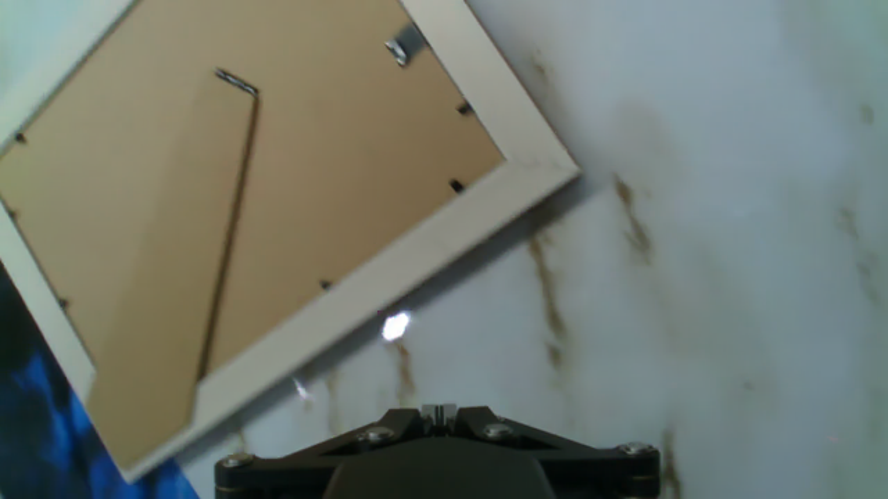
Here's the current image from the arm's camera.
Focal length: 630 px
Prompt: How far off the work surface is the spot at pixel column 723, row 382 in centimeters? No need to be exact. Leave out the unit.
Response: 0

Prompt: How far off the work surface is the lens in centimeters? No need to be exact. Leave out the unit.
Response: 31

